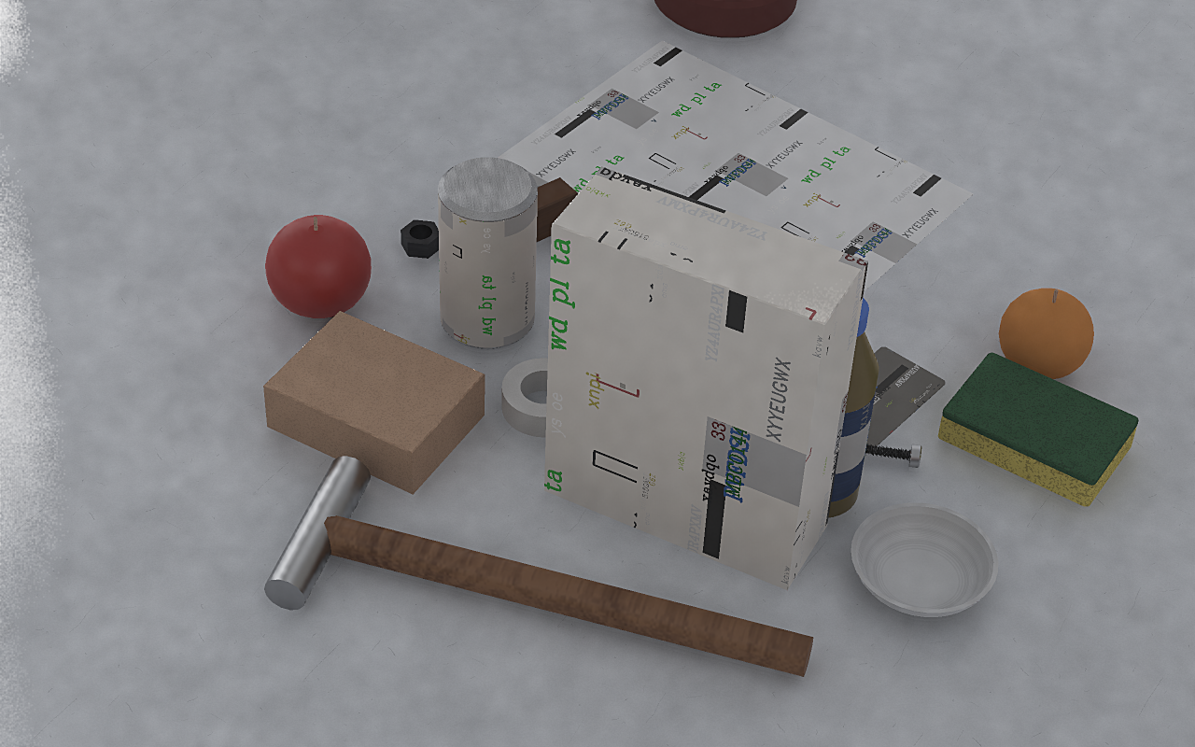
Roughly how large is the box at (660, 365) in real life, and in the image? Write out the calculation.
True size: about 18.8 cm
Edges: (549, 326), (841, 430)
Size in the image = sqrt((841 - 549)^2 + (430 - 326)^2) = 310 px
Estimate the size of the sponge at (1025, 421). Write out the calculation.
True size: about 11.5 cm
Edges: (958, 390), (1118, 465)
Size in the image = sqrt((1118 - 958)^2 + (465 - 390)^2) = 177 px
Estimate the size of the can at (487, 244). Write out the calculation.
True size: about 13.3 cm
Edges: (487, 157), (487, 348)
Size in the image = 348 - 157 = 191 px
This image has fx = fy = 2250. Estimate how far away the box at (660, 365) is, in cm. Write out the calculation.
Distance = focal length * true size / size in the image = 2250 * 18.8 / 310 = 136.5 cm
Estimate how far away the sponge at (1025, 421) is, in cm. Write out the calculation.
Distance = focal length * true size / size in the image = 2250 * 11.5 / 177 = 146.2 cm
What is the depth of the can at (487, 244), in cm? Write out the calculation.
Distance = focal length * true size / size in the image = 2250 * 13.3 / 191 = 156.7 cm
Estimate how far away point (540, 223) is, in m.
1.62
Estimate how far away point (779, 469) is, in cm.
133.7
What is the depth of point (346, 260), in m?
1.53
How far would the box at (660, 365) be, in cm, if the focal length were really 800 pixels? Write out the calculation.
Distance = focal length * true size / size in the image = 800 * 18.8 / 310 = 48.5 cm
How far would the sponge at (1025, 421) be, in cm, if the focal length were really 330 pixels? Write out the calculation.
Distance = focal length * true size / size in the image = 330 * 11.5 / 177 = 21.4 cm
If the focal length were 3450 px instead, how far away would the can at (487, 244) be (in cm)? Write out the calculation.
Distance = focal length * true size / size in the image = 3450 * 13.3 / 191 = 240.2 cm
